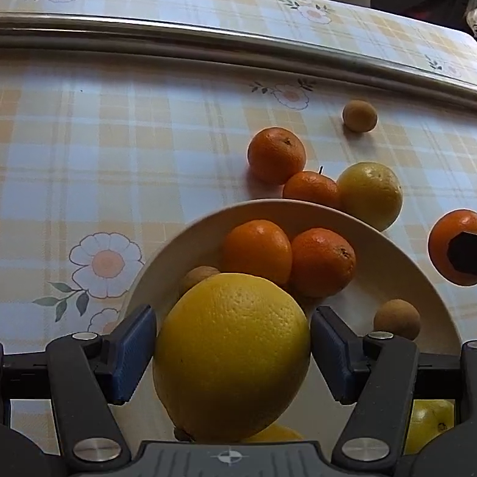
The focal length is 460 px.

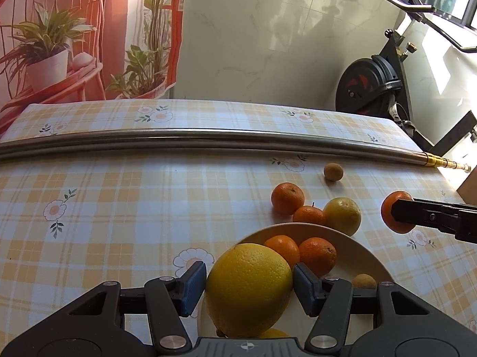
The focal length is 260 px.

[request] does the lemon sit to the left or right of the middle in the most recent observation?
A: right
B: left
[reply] A
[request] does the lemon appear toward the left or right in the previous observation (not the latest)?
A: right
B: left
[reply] A
